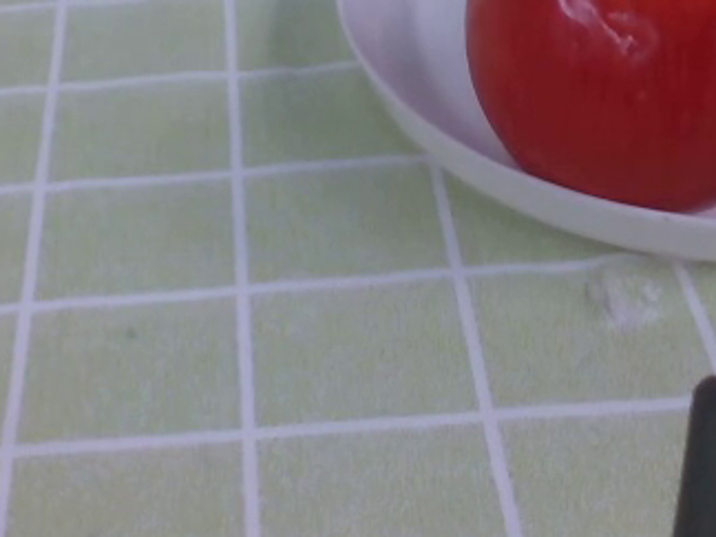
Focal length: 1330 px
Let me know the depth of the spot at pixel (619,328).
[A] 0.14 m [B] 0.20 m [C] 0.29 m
C
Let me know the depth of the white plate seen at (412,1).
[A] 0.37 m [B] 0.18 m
A
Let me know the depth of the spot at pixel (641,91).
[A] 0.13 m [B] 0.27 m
B
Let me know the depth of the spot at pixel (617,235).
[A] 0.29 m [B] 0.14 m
A
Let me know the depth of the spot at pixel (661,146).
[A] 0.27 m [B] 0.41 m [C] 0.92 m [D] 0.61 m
A
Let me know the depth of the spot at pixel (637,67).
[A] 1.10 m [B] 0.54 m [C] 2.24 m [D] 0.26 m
D
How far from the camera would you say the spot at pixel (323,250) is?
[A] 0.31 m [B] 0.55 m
A
